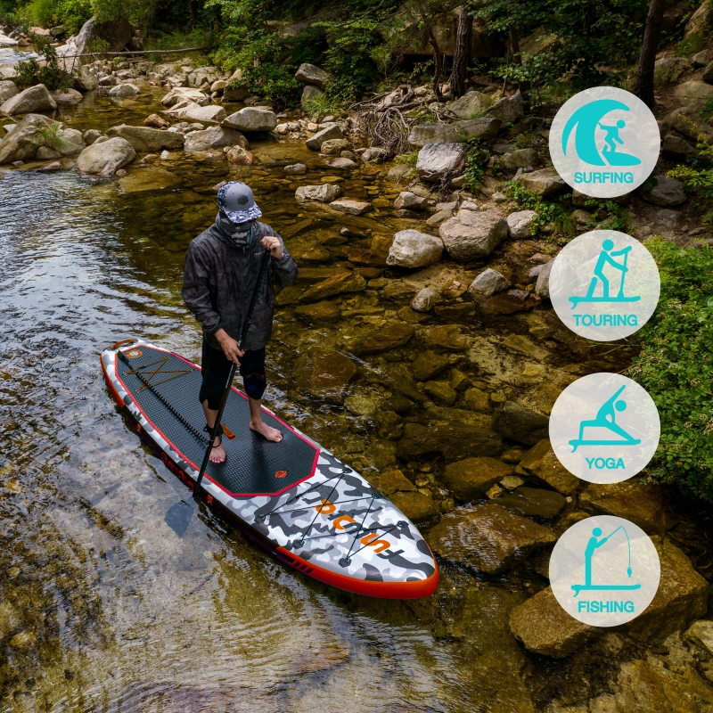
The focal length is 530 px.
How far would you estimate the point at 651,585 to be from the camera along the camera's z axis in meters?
3.72

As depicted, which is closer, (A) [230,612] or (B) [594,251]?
(A) [230,612]

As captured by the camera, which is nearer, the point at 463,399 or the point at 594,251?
the point at 463,399

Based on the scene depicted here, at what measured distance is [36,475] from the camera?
4922mm

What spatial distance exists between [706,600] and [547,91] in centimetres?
1018

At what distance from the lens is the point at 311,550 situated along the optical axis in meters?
3.99

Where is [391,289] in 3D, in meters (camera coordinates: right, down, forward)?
(0.53, -1.01, 7.99)

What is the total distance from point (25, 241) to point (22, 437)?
18.6 ft

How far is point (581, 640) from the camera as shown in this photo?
3551 millimetres

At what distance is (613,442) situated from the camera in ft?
16.1

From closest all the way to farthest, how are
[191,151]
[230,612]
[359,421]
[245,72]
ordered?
1. [230,612]
2. [359,421]
3. [191,151]
4. [245,72]

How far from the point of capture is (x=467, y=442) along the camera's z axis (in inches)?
205

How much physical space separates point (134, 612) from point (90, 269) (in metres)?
6.39

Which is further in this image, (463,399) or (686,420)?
(463,399)

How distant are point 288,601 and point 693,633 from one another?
2788 mm

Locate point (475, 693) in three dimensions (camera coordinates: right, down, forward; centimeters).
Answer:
(75, 213, 337)

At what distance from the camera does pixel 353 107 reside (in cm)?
1548

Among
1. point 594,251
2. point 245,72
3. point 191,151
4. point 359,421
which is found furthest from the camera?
point 245,72

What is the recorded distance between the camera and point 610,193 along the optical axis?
8273 mm

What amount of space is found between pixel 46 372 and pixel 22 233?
5.03m

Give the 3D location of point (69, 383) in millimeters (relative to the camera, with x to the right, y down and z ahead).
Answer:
(-3294, 312, 6102)

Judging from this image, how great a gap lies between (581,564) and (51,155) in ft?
50.4

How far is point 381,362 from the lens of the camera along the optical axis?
648 cm
